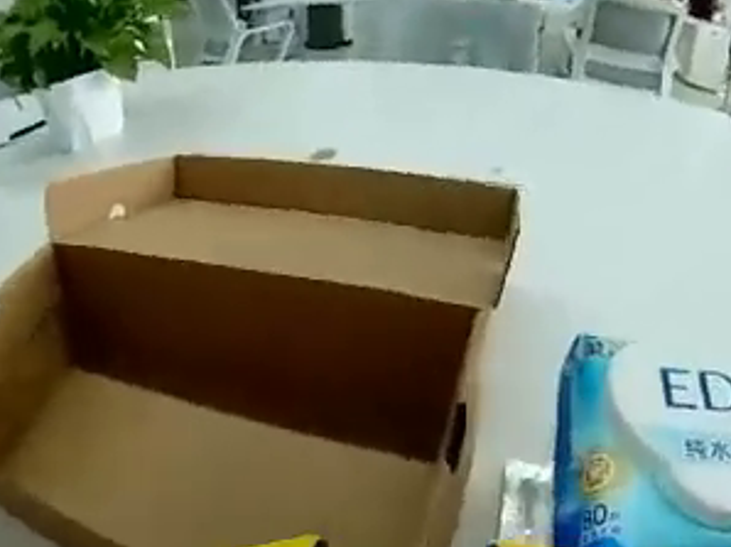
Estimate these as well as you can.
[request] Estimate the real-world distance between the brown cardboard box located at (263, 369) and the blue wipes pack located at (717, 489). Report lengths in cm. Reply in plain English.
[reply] The real-world distance between the brown cardboard box located at (263, 369) and the blue wipes pack located at (717, 489) is approximately 24.4 centimeters.
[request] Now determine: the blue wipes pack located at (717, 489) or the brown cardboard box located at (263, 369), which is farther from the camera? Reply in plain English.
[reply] As for the blue wipes pack located at (717, 489) and the brown cardboard box located at (263, 369), the farther away is the brown cardboard box.
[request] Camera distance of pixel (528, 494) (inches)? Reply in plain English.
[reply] The estimated depth of pixel (528, 494) from the camera is 9.6 inches.
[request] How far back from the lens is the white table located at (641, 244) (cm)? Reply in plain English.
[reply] In this image, the depth of the white table located at (641, 244) is roughly 44.9 centimeters.
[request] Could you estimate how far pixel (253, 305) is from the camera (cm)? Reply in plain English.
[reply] The range from the camera to pixel (253, 305) is 27.4 centimeters.
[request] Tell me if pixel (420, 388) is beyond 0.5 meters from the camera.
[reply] No
